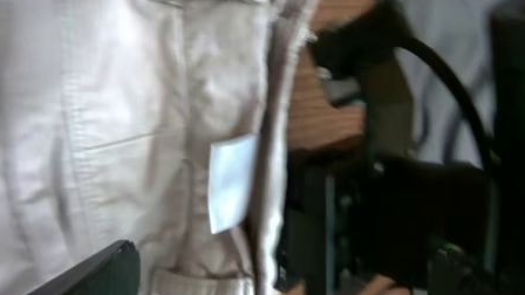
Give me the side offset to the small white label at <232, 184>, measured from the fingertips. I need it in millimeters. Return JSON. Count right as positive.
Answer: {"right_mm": -28}
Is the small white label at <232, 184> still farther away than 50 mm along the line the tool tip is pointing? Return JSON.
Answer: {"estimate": true}
